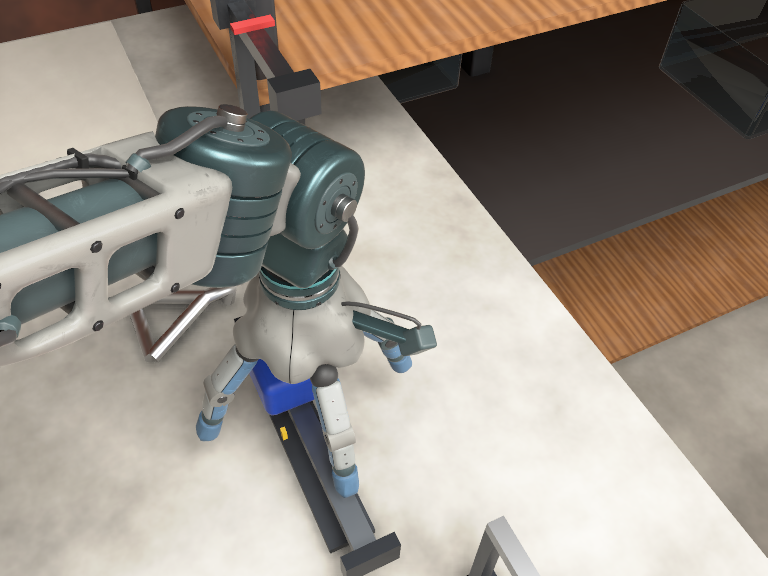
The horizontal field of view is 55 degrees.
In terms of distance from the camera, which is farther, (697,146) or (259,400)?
(697,146)

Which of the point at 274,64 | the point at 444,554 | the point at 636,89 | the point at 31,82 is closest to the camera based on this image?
the point at 274,64

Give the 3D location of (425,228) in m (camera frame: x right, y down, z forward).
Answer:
(0.051, -0.074, 0.911)

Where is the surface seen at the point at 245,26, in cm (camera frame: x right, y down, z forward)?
(-11.6, -22.0, 61.9)

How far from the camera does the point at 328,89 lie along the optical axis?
3.570ft

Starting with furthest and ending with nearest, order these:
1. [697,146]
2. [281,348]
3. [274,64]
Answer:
[697,146] → [274,64] → [281,348]

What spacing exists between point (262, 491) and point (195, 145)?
1.363 feet

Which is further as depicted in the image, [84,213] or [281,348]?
[281,348]

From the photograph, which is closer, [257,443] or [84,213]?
[84,213]

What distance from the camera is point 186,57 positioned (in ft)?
3.706

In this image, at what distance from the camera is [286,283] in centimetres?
51.6

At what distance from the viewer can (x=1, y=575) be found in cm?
63.0

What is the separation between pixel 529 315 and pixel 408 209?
0.213 m

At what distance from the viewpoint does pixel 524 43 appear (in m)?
1.621

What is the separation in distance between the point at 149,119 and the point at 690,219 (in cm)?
151.6

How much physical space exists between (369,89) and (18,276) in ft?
2.839

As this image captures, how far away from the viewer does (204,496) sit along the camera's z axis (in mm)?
681

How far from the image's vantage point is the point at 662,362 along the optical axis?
1.777 m

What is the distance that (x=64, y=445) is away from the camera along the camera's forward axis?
710mm

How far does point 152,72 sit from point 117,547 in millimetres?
723

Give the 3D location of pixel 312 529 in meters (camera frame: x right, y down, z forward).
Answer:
(-0.065, 0.218, 0.664)

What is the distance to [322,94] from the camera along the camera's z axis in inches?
42.51

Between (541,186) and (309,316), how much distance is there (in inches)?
34.66
